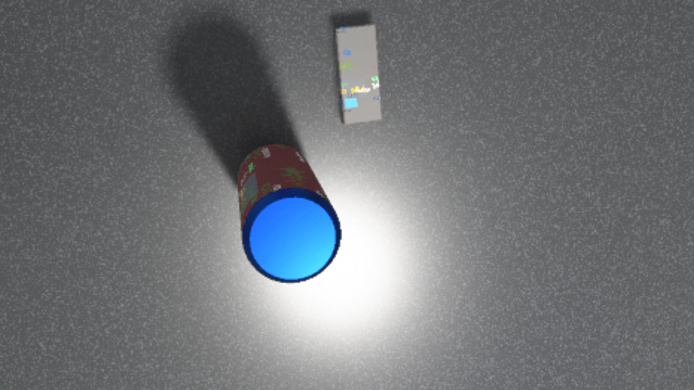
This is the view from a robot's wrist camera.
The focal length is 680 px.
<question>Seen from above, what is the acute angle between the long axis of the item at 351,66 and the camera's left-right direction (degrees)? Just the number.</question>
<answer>85</answer>
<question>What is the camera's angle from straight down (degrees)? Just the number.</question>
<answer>18</answer>
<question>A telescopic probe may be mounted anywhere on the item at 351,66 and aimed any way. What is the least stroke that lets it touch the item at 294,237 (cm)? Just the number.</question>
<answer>3.5</answer>
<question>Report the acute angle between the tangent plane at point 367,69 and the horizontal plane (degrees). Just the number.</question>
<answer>0</answer>
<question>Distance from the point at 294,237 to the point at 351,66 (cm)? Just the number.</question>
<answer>15.2</answer>
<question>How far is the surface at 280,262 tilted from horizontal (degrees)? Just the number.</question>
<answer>0</answer>
